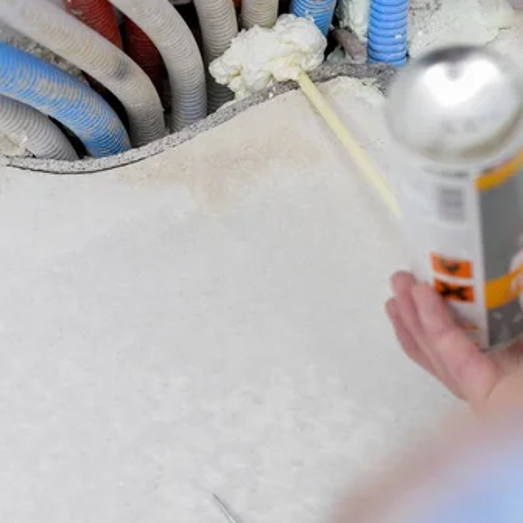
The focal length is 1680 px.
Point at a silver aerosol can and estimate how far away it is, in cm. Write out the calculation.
Position in the image: (470, 187)
Edges: (449, 50), (492, 349)
Apparent size = √((492 − 449)² + (349 − 50)²) = 302 px
True size ≈ 13.2 cm
Distance from the camera = focal length × true size ÷ apparent size = 1680 × 13.2 ÷ 302 = 73.4 cm
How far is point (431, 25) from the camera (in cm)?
110.4
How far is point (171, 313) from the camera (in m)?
1.019
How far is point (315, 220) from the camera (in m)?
1.052
